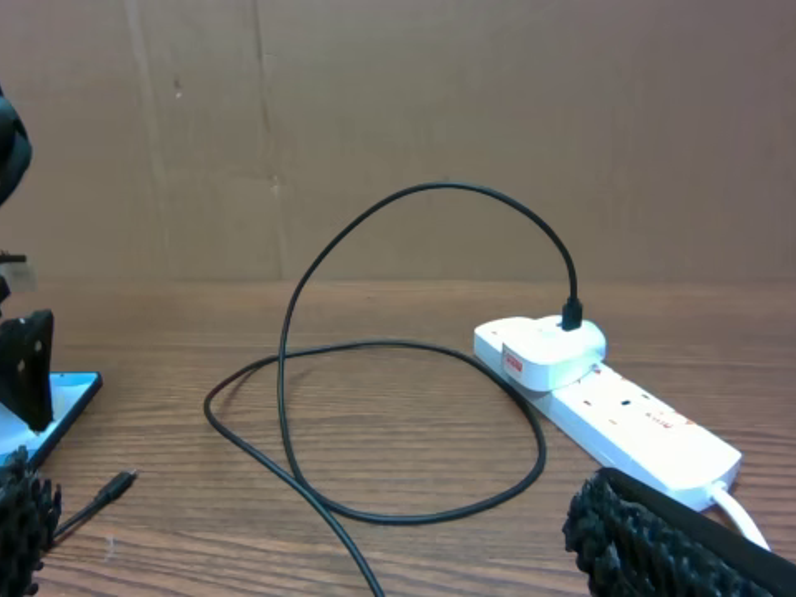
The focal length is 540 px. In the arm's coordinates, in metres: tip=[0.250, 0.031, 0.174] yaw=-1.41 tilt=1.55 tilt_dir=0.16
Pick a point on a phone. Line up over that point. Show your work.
Phone: at (0, 433)
Where the gripper would land: below the picture
Offset right in the picture ≈ -0.262 m
Offset up in the picture ≈ 0.252 m
Picture right, in the arm's axes = (cos(yaw), sin(yaw)) = (cos(-1.41), sin(-1.41)) = (0.160, -0.987)
Picture up, in the arm's axes = (-sin(yaw), cos(yaw)) = (0.987, 0.160)
Move = offset right × picture right + offset up × picture up = -0.262 × (0.160, -0.987) + 0.252 × (0.987, 0.160) = (0.207, 0.299) m
New position = tip + move = (0.250, 0.031) + (0.207, 0.299) = (0.457, 0.330) m
Distance to move = √(0.207² + 0.299²) = 0.364 m
Already lined up (within 0.02 m)? 0.364 ≥ 0.02, so no
